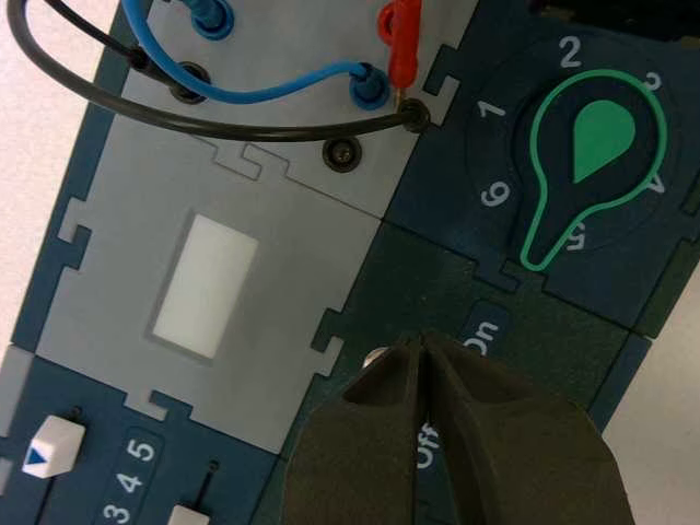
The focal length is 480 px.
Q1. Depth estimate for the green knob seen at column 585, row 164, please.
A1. 138 millimetres

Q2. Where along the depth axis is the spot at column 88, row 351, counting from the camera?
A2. 186 millimetres

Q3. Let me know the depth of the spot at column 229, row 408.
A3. 185 millimetres

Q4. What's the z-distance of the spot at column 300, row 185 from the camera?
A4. 169 millimetres

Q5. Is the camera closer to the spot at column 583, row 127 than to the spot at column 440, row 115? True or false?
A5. true

